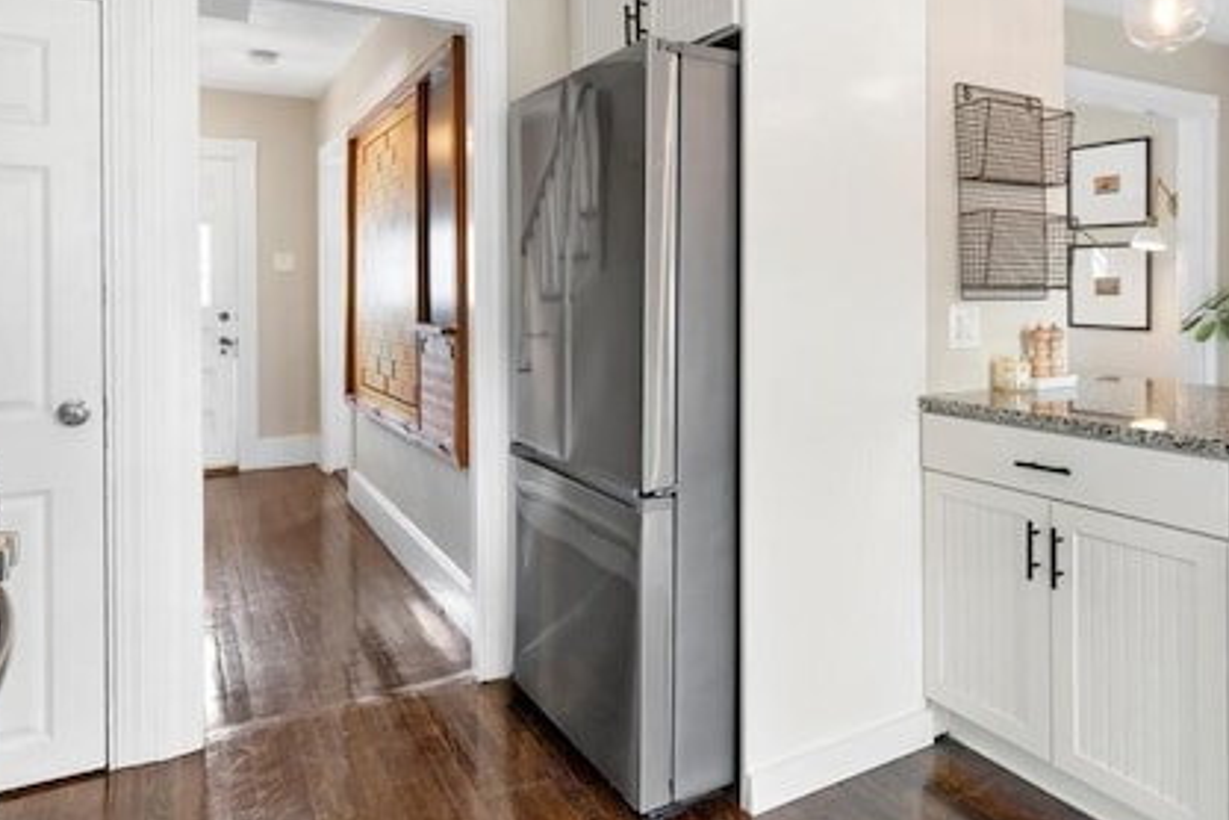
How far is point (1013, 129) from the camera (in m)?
2.514
